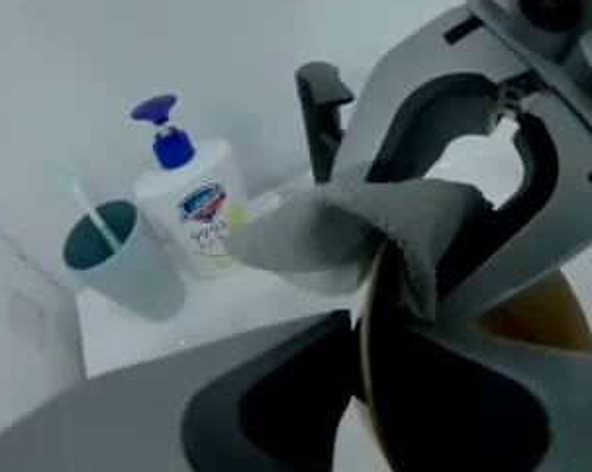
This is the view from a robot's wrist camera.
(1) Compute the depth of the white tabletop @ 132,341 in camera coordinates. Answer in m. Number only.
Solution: 0.321
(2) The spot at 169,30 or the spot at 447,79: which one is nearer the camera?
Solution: spot at 447,79
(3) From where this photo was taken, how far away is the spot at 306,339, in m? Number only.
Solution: 0.074
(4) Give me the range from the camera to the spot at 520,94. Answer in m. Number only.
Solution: 0.084
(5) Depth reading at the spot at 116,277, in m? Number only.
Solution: 0.241
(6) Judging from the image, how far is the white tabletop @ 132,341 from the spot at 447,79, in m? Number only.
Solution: 0.377
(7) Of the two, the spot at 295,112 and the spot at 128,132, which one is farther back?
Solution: spot at 295,112
